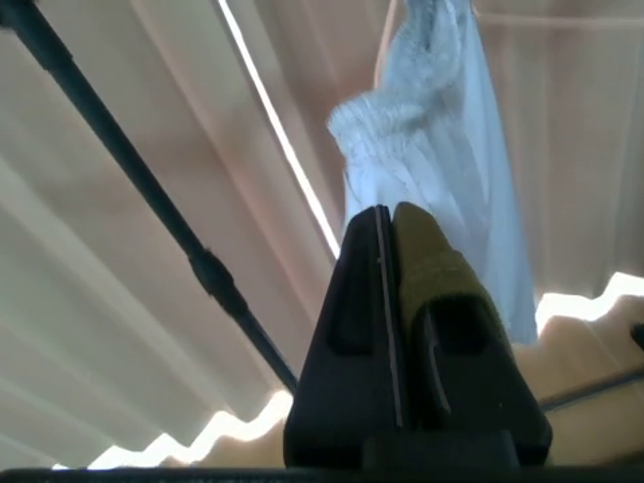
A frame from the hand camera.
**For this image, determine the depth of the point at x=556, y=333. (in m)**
~1.092 m

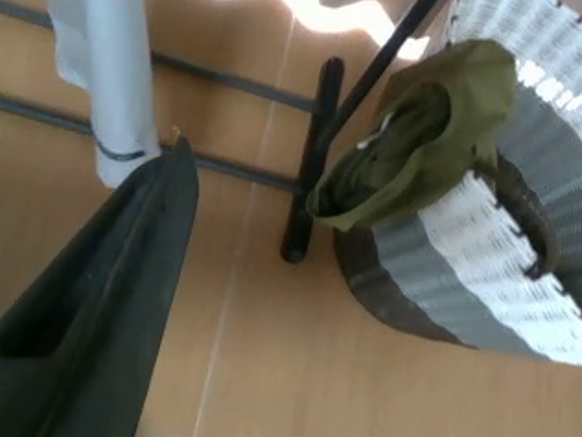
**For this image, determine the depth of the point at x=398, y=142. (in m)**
~0.577 m

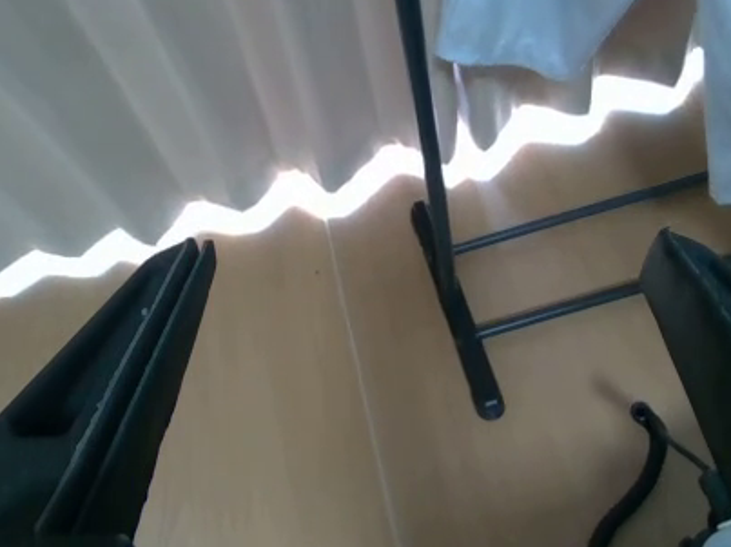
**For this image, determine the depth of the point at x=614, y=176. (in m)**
~0.980 m

